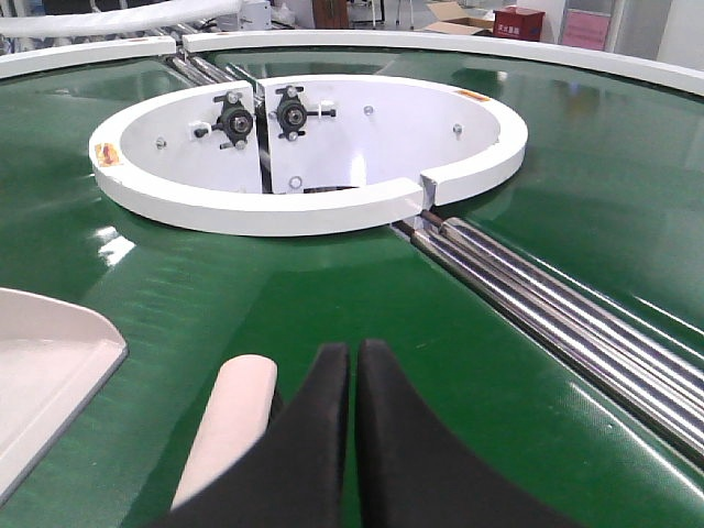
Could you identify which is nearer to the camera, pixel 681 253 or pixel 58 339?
pixel 58 339

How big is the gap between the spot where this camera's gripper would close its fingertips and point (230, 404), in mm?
218

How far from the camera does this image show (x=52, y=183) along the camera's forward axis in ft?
2.370

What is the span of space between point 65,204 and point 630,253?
65.3 cm

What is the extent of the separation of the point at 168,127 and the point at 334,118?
0.331 metres

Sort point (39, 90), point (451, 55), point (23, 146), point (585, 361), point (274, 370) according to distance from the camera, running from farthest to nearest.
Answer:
point (451, 55)
point (39, 90)
point (23, 146)
point (585, 361)
point (274, 370)

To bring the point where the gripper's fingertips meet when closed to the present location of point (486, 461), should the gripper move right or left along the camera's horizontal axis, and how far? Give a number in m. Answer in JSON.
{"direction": "right", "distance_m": 0.086}

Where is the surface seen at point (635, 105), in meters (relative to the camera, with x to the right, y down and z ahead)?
(0.550, -0.277, 1.067)

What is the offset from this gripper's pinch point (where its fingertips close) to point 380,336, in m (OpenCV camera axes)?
(0.023, 0.045, 0.336)

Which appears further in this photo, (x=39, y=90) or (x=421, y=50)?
(x=421, y=50)

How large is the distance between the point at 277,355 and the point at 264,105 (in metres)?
0.719

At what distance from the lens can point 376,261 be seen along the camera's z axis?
0.556 m

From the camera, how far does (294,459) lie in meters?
0.079

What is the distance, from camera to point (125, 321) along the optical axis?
0.472 meters

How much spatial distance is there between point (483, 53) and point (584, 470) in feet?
4.285

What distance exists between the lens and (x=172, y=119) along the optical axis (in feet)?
3.024

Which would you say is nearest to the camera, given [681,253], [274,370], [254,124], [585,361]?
[274,370]

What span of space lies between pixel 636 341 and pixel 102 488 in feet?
1.364

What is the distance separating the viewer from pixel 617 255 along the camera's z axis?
577 mm

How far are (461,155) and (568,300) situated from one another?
1.697 feet

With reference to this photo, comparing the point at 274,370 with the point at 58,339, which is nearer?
the point at 274,370

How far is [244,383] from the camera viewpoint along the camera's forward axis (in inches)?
12.97

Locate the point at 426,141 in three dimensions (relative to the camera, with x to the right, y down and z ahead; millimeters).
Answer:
(142, -203, 1043)

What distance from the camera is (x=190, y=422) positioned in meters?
0.377

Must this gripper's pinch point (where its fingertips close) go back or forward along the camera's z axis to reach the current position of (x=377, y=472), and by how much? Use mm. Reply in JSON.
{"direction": "back", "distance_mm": 41}

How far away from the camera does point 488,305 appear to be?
497 millimetres

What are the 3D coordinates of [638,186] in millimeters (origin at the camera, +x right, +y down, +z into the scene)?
(381, -81, 731)
